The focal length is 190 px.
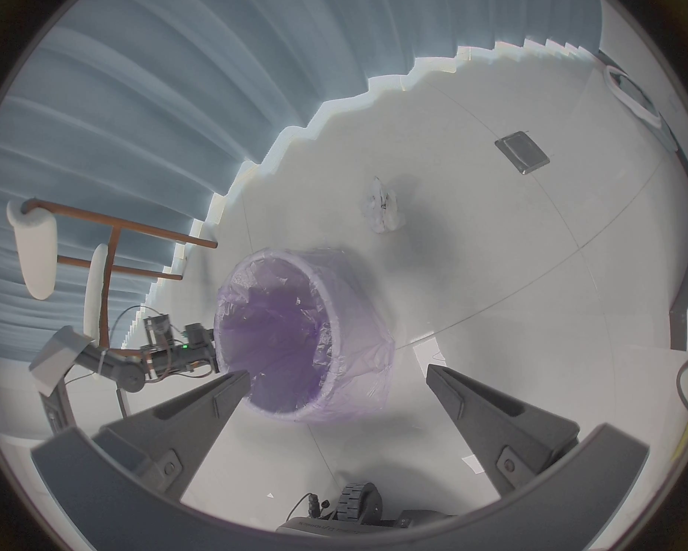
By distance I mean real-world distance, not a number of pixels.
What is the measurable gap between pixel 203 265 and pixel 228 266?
0.652 ft

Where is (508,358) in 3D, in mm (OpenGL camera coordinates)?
(337, -168, -297)

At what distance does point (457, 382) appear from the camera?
0.068 metres

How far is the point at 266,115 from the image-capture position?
53.0cm

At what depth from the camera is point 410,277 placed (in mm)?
403

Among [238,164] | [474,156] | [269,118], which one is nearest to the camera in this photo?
[474,156]

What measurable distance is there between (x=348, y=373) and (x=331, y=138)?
66.3 centimetres

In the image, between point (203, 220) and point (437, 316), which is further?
point (203, 220)

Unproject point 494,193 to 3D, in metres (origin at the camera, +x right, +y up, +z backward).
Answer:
(0.346, 0.188, -0.352)

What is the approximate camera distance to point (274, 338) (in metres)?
0.340

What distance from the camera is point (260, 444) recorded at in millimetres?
490

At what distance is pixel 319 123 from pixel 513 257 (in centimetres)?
73.4

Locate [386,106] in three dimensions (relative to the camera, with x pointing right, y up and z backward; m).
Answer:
(0.139, 0.548, -0.495)

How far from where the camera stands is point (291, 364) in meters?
0.302

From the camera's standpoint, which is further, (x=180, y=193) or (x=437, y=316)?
(x=180, y=193)

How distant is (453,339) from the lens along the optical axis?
0.349m

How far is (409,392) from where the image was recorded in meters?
0.363

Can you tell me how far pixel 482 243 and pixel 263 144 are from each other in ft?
2.464

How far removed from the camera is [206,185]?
0.590 meters

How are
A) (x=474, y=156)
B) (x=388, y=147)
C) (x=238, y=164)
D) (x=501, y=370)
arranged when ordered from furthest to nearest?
(x=238, y=164)
(x=388, y=147)
(x=474, y=156)
(x=501, y=370)

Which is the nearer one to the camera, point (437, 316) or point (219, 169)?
point (437, 316)

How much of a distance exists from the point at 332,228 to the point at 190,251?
0.782 meters

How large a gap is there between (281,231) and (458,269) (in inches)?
19.36
